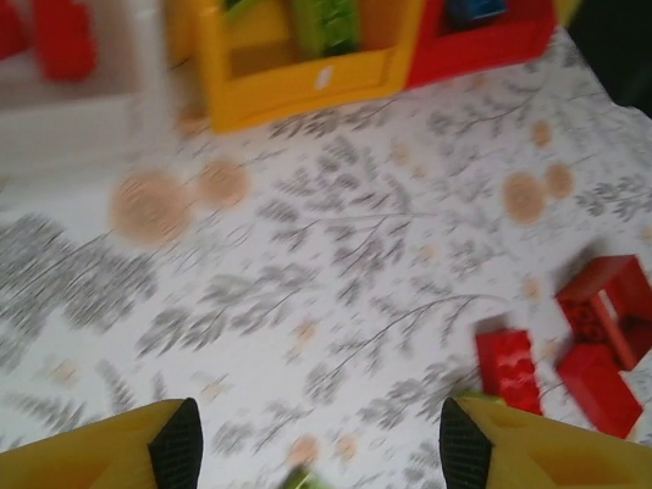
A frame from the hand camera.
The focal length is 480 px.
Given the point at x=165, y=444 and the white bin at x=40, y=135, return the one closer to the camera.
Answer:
point at x=165, y=444
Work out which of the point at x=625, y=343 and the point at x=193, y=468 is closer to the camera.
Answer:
point at x=193, y=468
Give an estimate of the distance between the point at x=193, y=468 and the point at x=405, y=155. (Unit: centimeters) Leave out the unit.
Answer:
26.3
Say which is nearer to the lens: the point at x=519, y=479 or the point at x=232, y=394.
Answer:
point at x=519, y=479
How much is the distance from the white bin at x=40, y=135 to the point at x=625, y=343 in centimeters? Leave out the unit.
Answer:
38.0
